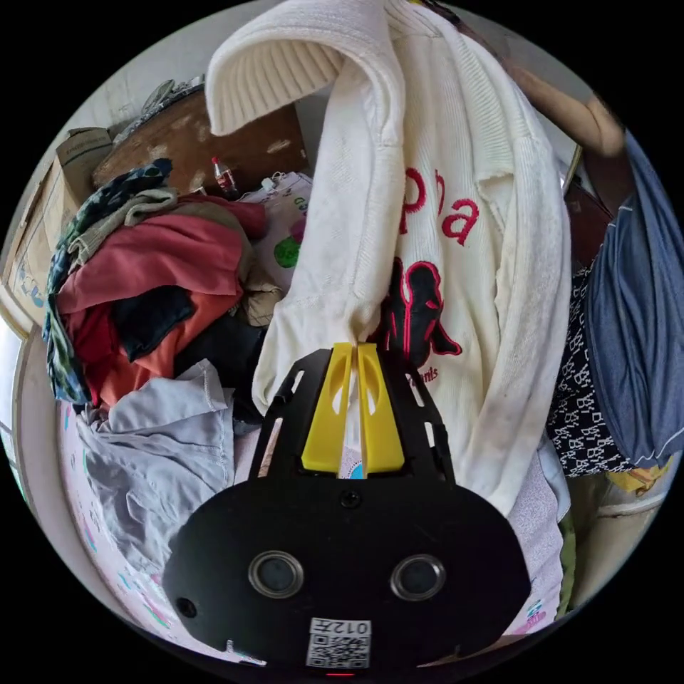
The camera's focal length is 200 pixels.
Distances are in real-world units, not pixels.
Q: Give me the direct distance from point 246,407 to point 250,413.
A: 1.7cm
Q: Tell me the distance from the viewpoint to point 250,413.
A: 41.9cm
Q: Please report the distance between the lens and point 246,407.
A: 42.0cm
